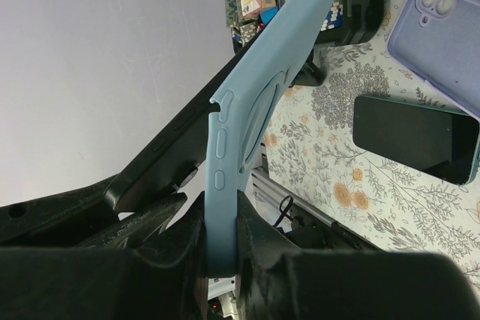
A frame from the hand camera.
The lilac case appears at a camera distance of 26 cm.
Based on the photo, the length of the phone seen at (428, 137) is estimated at 14 cm.
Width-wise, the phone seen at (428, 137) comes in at 7 cm.
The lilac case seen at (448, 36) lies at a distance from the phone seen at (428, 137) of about 10 cm.
